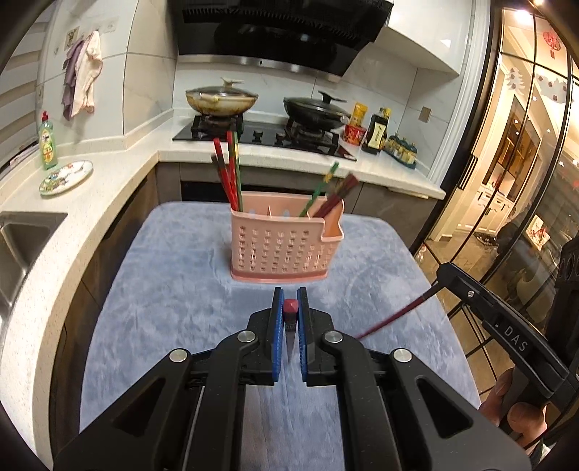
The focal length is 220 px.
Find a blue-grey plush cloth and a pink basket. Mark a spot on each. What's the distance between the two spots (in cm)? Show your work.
Blue-grey plush cloth: pixel (173, 295), depth ≈ 33.3 cm
Pink basket: pixel (276, 246), depth ≈ 34.6 cm
Offset in the image plane ≈ 19.6 cm
Depth offset = 34.6 - 33.3 = 1.3 cm
Distance = sqrt(offset in the image plane^2 + depth offset^2) = sqrt(19.6^2 + 1.3^2) = 19.6 cm
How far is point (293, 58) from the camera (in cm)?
87.1
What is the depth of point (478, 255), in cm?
238.9
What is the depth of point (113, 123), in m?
0.51
